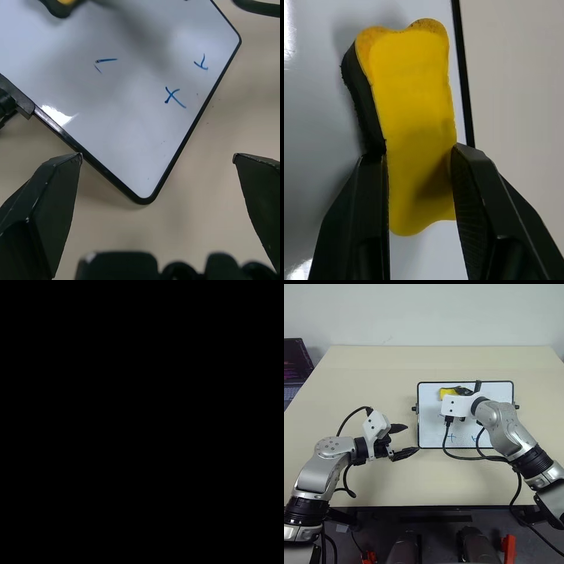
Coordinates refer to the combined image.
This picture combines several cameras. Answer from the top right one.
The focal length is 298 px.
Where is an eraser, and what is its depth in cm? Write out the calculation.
Position in the image: (408, 131)
Endpoints: (391, 30), (421, 230)
Size in pixels = sqrt((421 - 391)^2 + (230 - 30)^2) = 202 px
True size ≈ 6.6 cm
Distance from the camera = focal length * true size / size in pixels = 298 * 6.6 / 202 = 9.7 cm
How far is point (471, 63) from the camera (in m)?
0.12
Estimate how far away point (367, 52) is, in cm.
8.6
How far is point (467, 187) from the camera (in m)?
0.08
